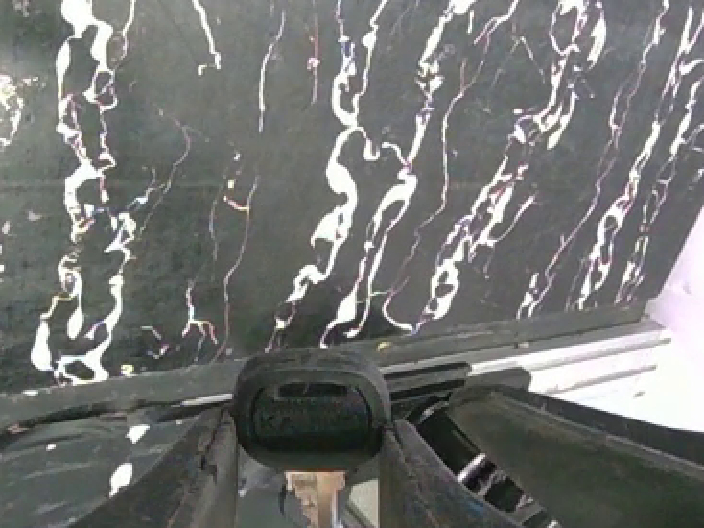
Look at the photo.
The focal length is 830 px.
measured depth of the surface at (x=584, y=225) ... 59.0 centimetres
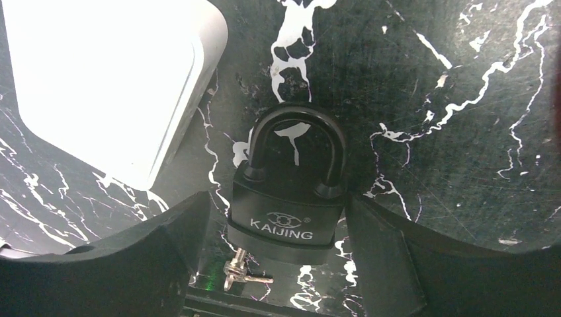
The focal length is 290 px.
measured depth of the surface at (x=77, y=178) ... 20.7 centimetres
